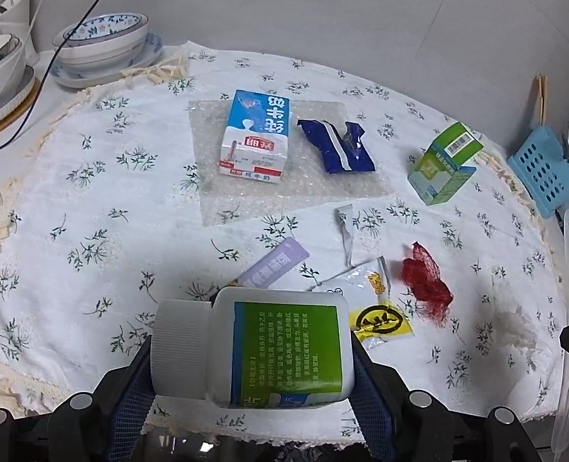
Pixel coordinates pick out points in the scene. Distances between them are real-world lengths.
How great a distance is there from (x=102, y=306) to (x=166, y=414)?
0.339 ft

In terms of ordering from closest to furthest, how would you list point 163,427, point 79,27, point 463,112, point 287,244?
point 163,427 → point 287,244 → point 79,27 → point 463,112

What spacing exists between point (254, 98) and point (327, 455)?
707 millimetres

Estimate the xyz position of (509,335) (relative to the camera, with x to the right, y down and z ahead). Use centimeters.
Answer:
(29.7, 12.2, 31.0)

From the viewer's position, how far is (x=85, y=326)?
0.21 m

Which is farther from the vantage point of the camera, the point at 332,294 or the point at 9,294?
the point at 9,294

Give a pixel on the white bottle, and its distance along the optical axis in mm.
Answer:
(257,349), 90 mm

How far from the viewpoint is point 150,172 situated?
0.31m

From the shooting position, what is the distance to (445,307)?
29.1 cm

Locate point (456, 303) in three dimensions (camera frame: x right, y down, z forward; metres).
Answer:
(0.199, 0.076, 0.312)

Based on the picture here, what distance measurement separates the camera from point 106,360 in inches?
7.78

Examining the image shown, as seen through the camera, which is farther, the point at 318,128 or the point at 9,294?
the point at 318,128

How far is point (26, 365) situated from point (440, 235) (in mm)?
463

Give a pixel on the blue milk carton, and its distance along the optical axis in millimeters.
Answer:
[257, 136], 304 millimeters

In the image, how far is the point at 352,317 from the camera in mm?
268

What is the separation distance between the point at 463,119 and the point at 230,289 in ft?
2.20

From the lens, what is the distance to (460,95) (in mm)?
517

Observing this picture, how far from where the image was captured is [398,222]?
352 millimetres

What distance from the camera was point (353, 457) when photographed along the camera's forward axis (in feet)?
1.68
